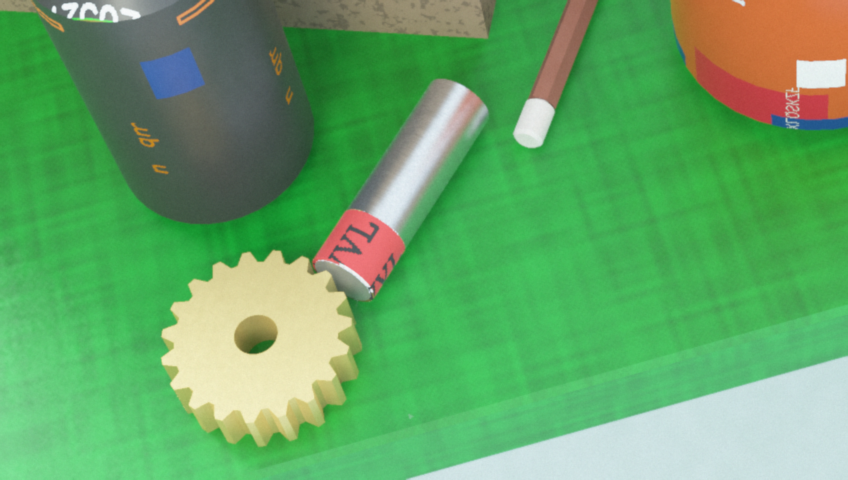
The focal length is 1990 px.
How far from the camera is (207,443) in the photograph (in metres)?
0.57

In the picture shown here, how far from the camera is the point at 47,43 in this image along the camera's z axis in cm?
65.9

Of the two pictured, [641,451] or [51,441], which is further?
[641,451]

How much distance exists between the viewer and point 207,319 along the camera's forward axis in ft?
1.89

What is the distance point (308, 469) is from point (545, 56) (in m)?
0.15

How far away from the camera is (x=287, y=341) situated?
567 millimetres

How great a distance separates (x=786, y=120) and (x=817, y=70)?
0.091ft

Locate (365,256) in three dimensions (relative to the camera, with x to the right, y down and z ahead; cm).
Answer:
(-1.7, 0.5, 57.4)

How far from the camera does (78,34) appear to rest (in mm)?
527

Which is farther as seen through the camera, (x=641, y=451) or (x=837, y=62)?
(x=641, y=451)

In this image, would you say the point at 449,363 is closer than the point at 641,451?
Yes

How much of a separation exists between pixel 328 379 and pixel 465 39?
13.3 cm

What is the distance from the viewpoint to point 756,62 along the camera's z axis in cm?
56.7

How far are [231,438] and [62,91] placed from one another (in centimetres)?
14.6

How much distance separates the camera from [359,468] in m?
0.57

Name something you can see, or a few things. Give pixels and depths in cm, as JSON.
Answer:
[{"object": "gear", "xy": [275, 373], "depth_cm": 56.3}]

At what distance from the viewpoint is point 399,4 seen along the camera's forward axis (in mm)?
625

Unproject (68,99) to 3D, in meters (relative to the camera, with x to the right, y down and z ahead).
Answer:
(-0.116, -0.046, 0.645)
